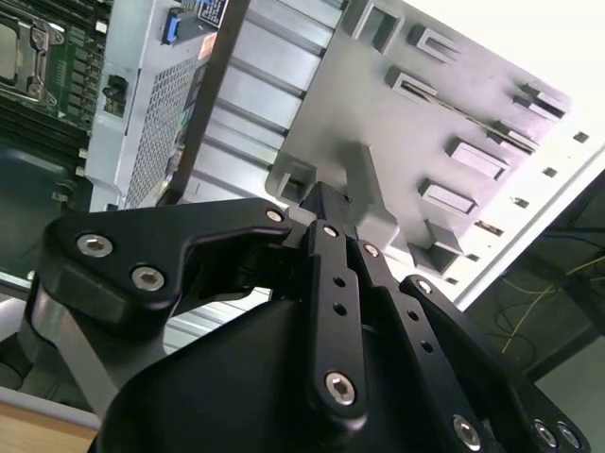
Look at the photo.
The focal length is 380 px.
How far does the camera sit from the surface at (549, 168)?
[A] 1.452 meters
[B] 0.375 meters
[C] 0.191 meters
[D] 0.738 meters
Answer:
[B]
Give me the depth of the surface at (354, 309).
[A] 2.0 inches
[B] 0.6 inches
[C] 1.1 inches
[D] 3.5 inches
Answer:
[D]
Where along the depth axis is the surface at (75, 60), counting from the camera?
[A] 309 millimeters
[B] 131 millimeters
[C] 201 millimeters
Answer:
[A]
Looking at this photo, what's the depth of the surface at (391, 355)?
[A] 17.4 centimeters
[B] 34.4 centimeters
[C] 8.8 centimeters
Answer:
[C]
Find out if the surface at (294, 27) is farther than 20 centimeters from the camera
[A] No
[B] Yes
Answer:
[B]
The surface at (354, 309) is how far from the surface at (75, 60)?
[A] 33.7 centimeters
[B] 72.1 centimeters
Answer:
[A]
